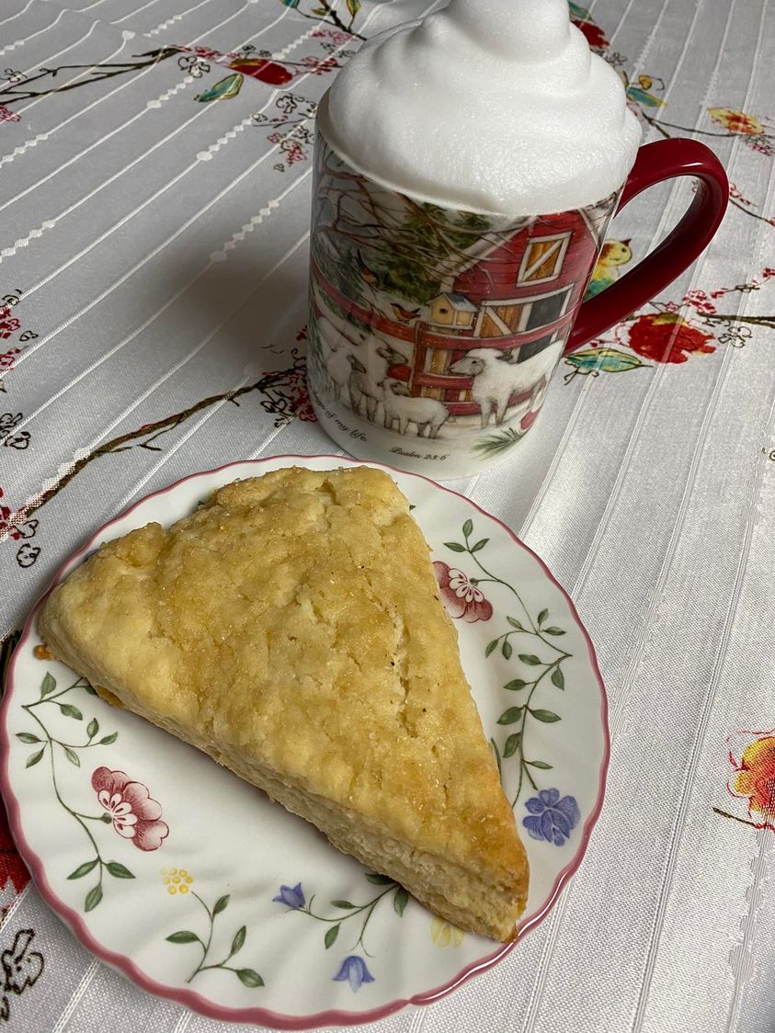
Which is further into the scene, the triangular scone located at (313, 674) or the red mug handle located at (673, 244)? red mug handle
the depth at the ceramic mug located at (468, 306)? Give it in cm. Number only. 31
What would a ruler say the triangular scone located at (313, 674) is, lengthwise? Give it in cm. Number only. 13
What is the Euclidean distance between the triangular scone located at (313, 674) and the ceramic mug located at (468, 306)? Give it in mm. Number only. 106
